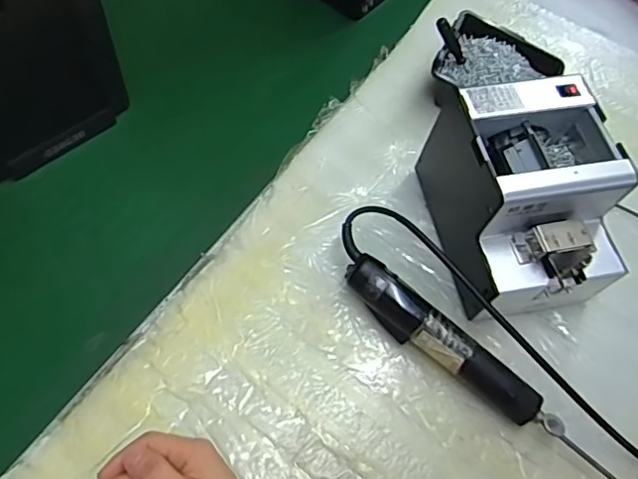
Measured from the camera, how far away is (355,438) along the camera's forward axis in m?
0.499

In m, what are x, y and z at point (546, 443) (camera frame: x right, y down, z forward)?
(0.197, 0.177, 0.511)

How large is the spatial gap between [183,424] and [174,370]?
1.89 inches

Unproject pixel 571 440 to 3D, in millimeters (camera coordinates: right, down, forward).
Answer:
(215, 172, 505)

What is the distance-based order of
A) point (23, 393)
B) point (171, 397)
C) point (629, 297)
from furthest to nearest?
point (23, 393), point (629, 297), point (171, 397)

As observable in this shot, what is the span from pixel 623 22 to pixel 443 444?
2.061 feet

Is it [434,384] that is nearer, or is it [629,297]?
[434,384]

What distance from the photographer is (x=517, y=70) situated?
2.175ft

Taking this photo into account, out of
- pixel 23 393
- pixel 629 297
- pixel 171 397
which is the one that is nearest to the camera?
pixel 171 397

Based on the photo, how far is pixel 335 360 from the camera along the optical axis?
529mm

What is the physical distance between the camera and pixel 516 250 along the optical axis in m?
0.514

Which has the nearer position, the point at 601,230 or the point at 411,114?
the point at 601,230

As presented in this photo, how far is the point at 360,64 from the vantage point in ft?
2.382

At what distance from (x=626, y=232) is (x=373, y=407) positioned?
0.342 m

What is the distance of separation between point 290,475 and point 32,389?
384 mm

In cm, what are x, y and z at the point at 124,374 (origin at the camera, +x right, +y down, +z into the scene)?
(-17.7, 12.2, 50.3)

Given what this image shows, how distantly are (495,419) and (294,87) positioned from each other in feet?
1.492

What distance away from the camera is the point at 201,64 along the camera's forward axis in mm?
728

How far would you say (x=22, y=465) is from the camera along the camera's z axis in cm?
45.6

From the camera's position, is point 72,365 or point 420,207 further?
point 72,365

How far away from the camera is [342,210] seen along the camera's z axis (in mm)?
601

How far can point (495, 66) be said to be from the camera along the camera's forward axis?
2.127ft
